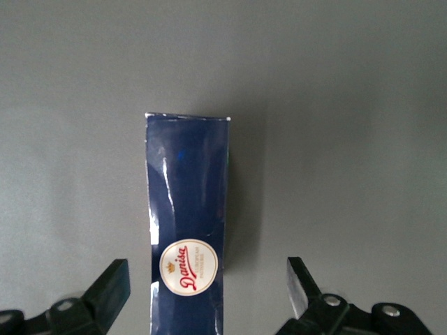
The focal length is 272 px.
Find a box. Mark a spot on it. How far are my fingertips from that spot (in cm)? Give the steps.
Where the fingertips would meet: at (205, 258), depth ≈ 16.3 cm
Box: at (187, 202), depth ≈ 13.4 cm
Forward = object depth − fingertip depth = 13.4 − 16.3 = -2.9 cm
Right of the fingertips ≈ -0.7 cm
Down from the fingertips ≈ -3.7 cm
Distance = √(forward² + right² + down²) = √((-2.9)² + (-0.7)² + (-3.7)²) = 4.8 cm
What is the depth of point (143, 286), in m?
0.272
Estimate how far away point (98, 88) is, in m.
0.239
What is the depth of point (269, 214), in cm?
26.9
